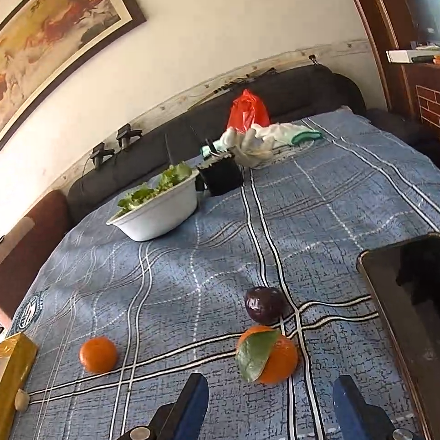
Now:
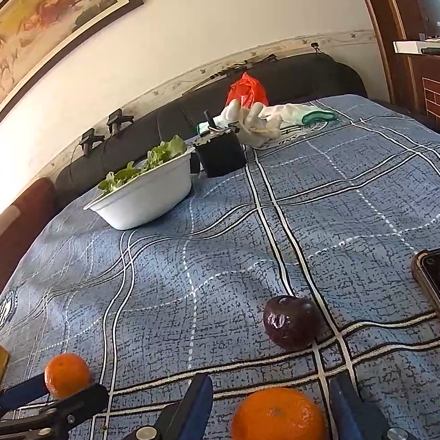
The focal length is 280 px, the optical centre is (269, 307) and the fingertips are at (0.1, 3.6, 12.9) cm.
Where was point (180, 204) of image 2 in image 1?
[188, 219]
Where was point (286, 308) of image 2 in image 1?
[259, 294]
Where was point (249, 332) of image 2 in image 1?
[238, 315]
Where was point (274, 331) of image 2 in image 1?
[251, 311]
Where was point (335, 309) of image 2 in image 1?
[294, 294]
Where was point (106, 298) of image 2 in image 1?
[129, 296]
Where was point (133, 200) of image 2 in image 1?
[149, 217]
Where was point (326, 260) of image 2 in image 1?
[295, 261]
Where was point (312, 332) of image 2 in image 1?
[280, 311]
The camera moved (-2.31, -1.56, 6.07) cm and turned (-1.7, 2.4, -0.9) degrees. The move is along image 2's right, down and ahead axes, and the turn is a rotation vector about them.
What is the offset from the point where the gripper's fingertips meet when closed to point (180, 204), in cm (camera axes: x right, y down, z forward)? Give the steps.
Same point in image 1: (188, 219)
Lens distortion: too large to triangulate
Depth by eye ≈ 29.4 cm
Right of the camera ≈ -10.1 cm
Down from the camera ≈ -11.8 cm
Offset = (right, down, depth) - fingertips = (-10.1, -11.8, 29.4) - (0.1, 3.6, 12.9) = (-10.2, -15.4, 16.5) cm
Would closing now pinch that exact spot? no
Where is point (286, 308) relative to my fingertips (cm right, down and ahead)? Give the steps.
Same point in image 1: (259, 294)
Lens distortion: small
Corrected for the turn = (259, 294) rotated by (1.7, -2.4, 0.9) degrees = (247, 285)
Disparity in x = 247 - 286 = -39 px
Pixels from centre = 247 - 269 = -22 px
Depth = (focal length × move right - pixels from centre × move ahead) / disparity = (280 × (-2.31) - (-22) × 6.07) / (-39) = (-646.8 - (-133.54)) / (-39) = -513.26 / (-39) = 13.2 cm
Right of the camera = (x - centre x) × depth / focal length = (286 - 269) × 13.2 / 280 = 0.8 cm
Down from the camera = (y - centre y) × depth / focal length = (308 - 307) × 13.2 / 280 = 0.0 cm
Offset = (right, down, depth) - fingertips = (0.8, 0.0, 13.2) - (0.1, 3.6, 12.9) = (0.7, -3.6, 0.3) cm
Would closing now pinch that exact spot? no
